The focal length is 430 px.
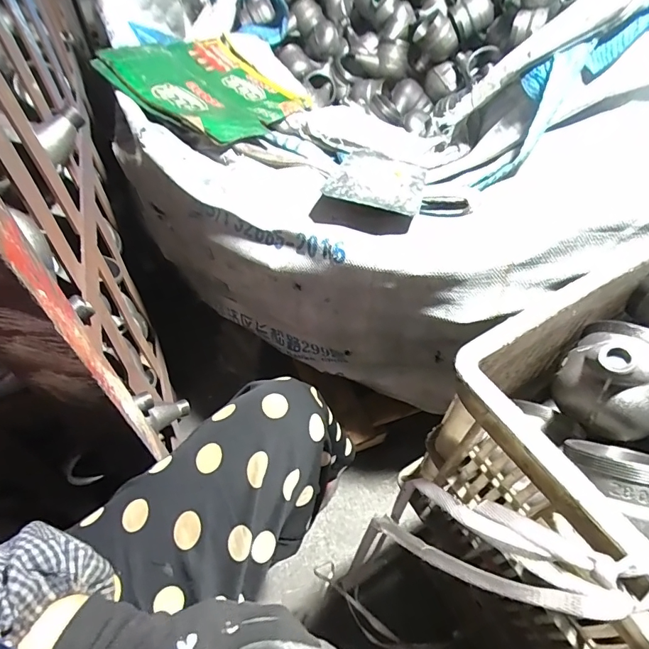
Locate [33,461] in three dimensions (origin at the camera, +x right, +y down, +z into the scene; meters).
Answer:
(-0.315, 0.148, 0.460)

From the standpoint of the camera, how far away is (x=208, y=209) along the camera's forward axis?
1.927 feet

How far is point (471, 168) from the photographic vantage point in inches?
24.45

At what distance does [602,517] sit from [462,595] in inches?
17.66

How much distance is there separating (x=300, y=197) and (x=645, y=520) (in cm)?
53.5

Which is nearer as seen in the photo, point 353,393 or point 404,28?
point 353,393

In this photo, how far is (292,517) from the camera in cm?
44.8

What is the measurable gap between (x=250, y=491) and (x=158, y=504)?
0.261ft

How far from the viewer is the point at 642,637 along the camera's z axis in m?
0.26

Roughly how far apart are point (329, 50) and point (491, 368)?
38.62 inches

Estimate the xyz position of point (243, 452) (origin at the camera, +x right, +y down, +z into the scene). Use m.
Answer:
(-0.072, 0.115, 0.383)

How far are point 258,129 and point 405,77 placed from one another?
1.832 ft

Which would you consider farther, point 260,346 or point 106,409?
point 260,346

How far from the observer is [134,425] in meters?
0.48

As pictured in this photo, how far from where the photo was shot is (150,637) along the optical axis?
0.26 meters

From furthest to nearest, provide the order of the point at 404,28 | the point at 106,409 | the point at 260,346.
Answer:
the point at 404,28 → the point at 260,346 → the point at 106,409

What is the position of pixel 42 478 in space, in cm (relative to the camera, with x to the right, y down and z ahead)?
(-32.2, 17.5, 48.6)

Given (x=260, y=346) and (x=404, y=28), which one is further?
(x=404, y=28)

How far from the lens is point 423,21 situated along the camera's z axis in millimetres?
967

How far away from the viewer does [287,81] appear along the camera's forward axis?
0.92 meters

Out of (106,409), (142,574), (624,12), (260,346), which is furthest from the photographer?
(260,346)

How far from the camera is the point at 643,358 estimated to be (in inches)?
13.48

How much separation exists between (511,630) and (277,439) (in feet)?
1.30
